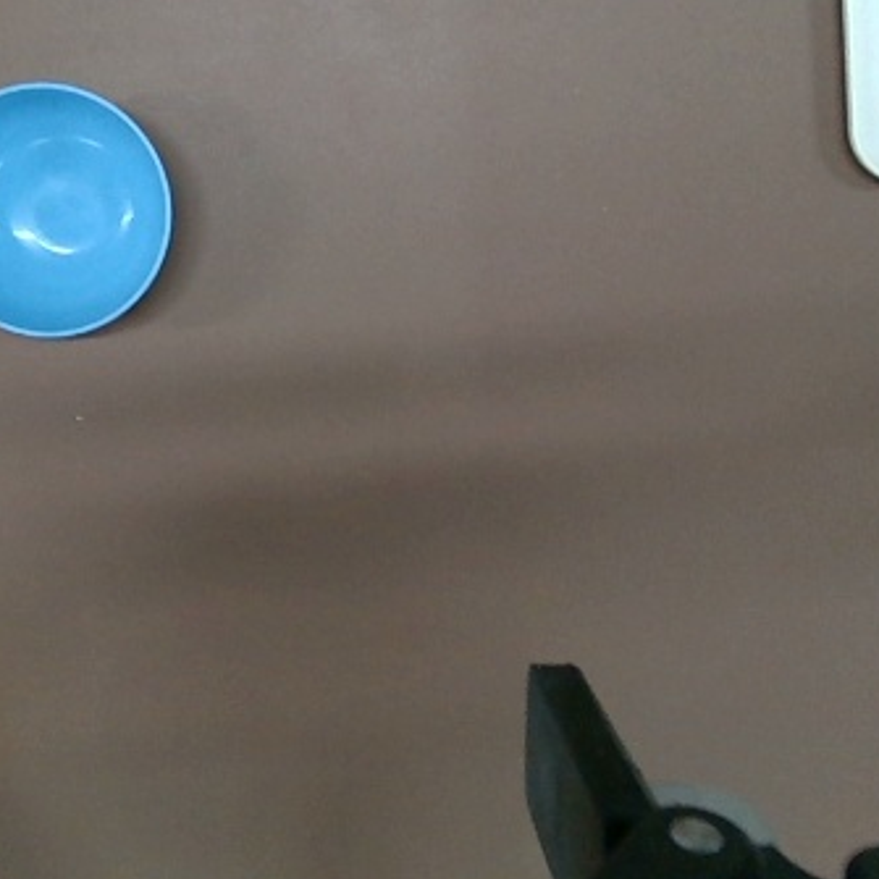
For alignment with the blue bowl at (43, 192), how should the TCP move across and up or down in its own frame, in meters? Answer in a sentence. To center the blue bowl at (43, 192) on the tool axis, the gripper moves 0.13 m left and 0.09 m up.
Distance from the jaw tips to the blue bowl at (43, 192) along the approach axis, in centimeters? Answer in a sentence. To be level with the blue bowl at (43, 192), the gripper must still advance 42 cm.
